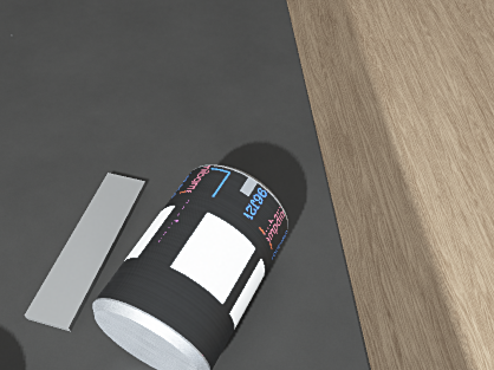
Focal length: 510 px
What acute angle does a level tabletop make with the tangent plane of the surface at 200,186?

22 deg

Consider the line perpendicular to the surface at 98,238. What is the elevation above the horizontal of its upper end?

90 deg

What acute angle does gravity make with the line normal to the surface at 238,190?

13 deg

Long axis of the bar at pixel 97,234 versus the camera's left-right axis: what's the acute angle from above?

74 deg

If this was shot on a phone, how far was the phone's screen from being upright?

50 deg

